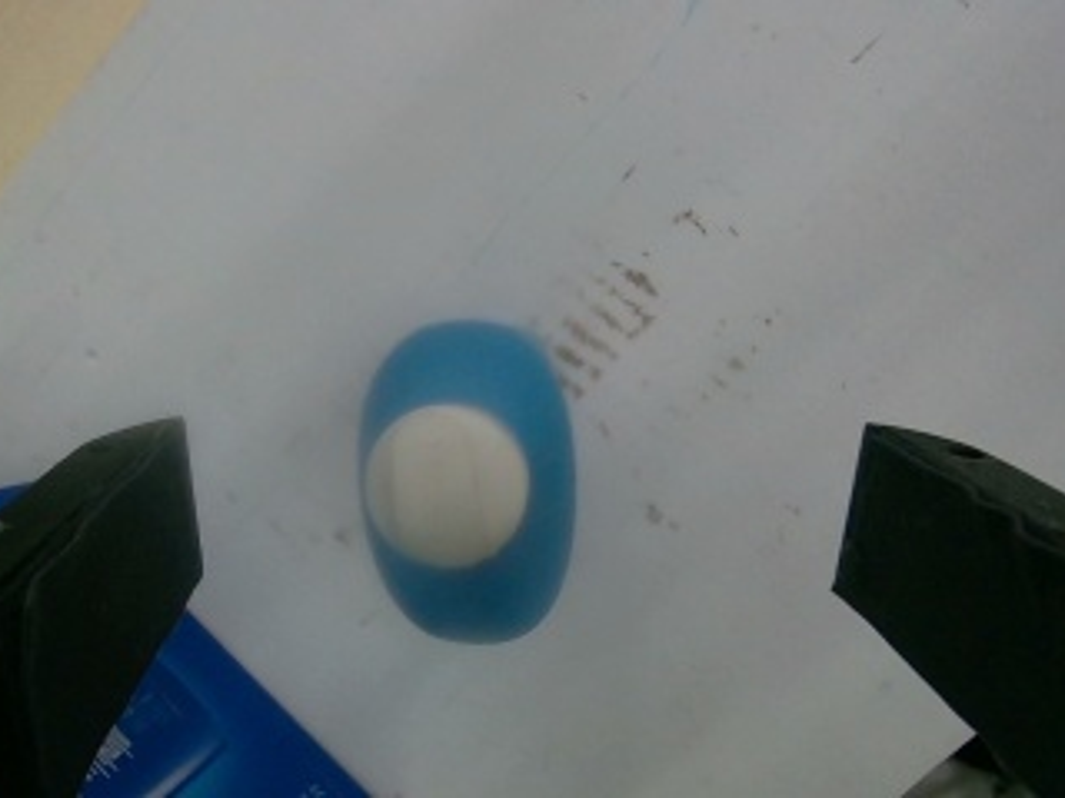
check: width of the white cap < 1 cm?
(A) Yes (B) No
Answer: (B)
